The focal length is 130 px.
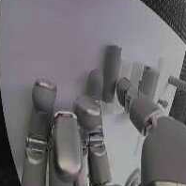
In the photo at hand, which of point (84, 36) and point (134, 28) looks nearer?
point (84, 36)

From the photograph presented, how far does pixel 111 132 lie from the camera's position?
0.177 m

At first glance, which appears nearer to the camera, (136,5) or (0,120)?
(0,120)

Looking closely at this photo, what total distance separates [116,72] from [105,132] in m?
0.073

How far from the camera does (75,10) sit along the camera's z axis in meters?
0.104

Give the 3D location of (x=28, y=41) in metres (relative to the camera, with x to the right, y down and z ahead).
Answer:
(-0.049, -0.032, 0.089)

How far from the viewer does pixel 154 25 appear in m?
0.172

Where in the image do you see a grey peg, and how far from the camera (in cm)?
(112,69), 13.0 cm

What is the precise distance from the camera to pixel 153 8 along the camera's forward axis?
0.162 metres

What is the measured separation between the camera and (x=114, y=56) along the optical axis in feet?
0.414

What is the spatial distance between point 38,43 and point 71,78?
39 mm

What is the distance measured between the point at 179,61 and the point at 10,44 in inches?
13.28

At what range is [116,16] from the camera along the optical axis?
5.07 inches

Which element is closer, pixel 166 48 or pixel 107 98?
pixel 107 98

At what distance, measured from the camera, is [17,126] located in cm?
9.7

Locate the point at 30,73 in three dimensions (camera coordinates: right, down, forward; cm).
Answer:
(-5.0, -1.3, 9.6)

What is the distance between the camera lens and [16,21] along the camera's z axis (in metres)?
0.079
